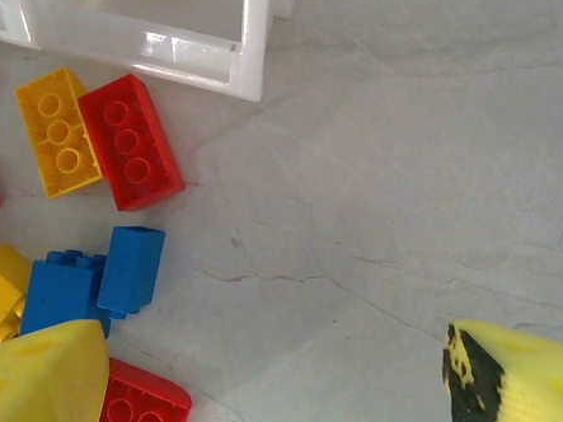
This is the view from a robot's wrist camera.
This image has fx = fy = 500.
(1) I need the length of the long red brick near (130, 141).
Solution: 0.066m
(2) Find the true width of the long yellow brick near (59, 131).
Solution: 0.030m
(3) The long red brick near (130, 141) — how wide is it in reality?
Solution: 0.036m
